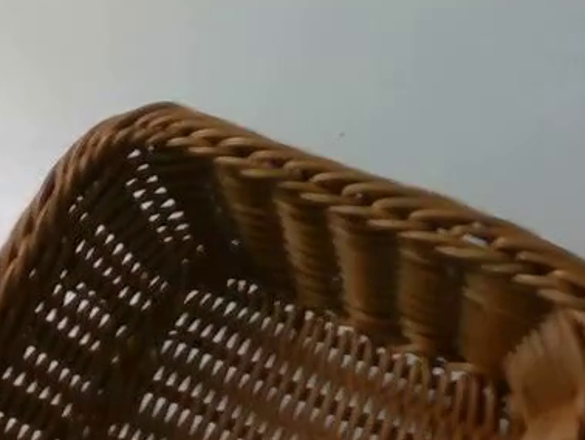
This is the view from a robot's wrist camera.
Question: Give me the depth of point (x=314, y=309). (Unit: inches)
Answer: 15.5 in

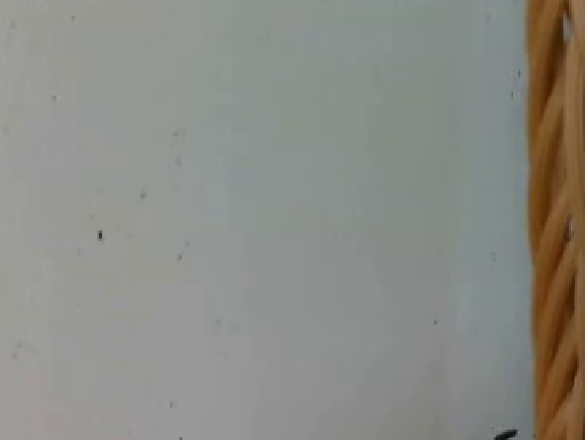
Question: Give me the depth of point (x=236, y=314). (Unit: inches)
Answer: 8.4 in

